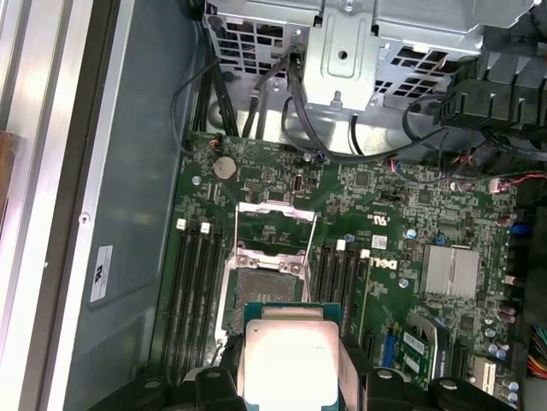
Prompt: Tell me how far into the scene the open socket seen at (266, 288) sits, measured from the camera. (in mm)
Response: 295 mm.

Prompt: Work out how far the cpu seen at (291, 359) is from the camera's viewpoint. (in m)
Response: 0.149 m.

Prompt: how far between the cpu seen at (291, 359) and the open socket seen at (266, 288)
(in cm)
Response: 14.6 cm.

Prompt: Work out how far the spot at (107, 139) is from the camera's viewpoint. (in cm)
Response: 15.3 cm.

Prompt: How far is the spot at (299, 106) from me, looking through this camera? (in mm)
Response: 239 mm.

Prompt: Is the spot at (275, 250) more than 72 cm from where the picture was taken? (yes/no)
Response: No.

